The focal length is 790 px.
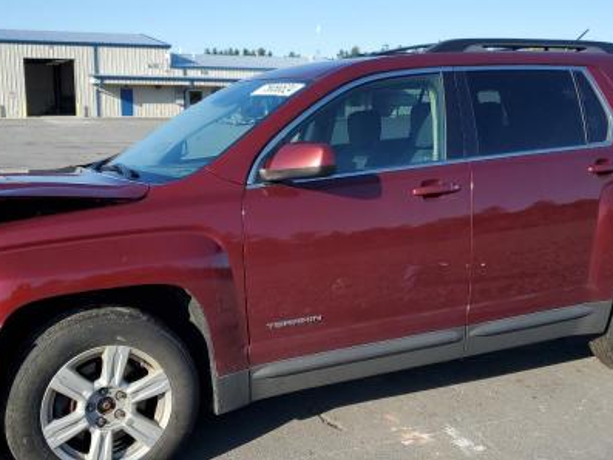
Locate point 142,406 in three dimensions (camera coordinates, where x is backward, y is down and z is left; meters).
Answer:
(-3.58, 0.81, 0.75)

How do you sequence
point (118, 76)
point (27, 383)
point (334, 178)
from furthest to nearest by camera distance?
point (118, 76)
point (334, 178)
point (27, 383)

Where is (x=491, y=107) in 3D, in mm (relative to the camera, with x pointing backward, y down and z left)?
(-4374, -674, -1021)

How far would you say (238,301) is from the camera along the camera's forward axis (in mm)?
3568

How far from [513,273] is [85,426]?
236 centimetres

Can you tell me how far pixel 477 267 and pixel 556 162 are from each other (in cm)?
80

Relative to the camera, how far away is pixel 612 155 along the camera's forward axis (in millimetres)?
4622

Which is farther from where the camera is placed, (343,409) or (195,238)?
(343,409)

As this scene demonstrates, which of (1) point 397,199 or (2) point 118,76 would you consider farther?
(2) point 118,76

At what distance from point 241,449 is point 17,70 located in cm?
6132

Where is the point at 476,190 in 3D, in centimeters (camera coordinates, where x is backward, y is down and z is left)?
(-412, -20, -89)

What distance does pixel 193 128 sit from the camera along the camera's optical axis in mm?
4475

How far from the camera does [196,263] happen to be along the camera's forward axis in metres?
3.44

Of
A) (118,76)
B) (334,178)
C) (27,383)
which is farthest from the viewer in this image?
(118,76)

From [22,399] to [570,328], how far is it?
10.0 ft

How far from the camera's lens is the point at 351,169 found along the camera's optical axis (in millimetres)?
3922

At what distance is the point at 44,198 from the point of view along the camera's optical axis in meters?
3.33

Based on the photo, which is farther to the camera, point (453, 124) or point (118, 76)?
point (118, 76)

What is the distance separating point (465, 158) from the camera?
13.7ft

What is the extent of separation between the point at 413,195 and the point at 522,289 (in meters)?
0.93

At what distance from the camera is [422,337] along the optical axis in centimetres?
408

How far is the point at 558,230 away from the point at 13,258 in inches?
113

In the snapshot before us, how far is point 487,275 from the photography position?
4.20 meters
